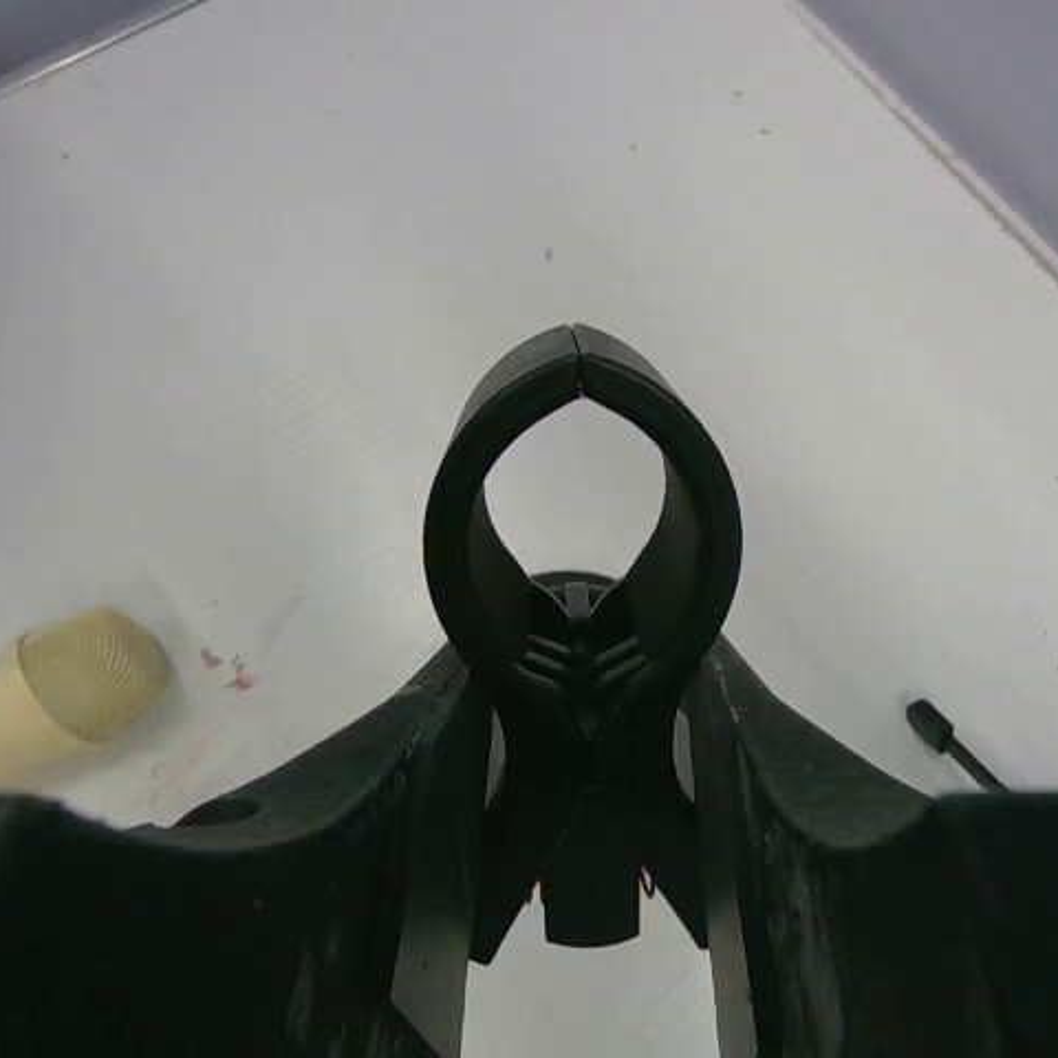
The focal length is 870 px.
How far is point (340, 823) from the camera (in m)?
0.070
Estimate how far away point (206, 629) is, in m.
0.352
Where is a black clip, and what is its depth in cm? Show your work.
Pixel: (587, 660)
Endpoints: (457, 650), (720, 628)
Size in the image = sqrt((720 - 457)**2 + (650 - 628)**2) = 264 px
Physical size ~ 3.6 cm
Distance from the camera = focal length * physical size / size in the image = 870 * 3.6 / 264 = 11.9 cm
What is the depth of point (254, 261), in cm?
40.1
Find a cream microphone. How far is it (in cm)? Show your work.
Pixel: (78, 677)
Endpoints: (5, 649), (60, 759)
Size in the image = sqrt((60 - 5)**2 + (759 - 649)**2) = 123 px
Physical size ~ 4.3 cm
Distance from the camera = focal length * physical size / size in the image = 870 * 4.3 / 123 = 30.4 cm
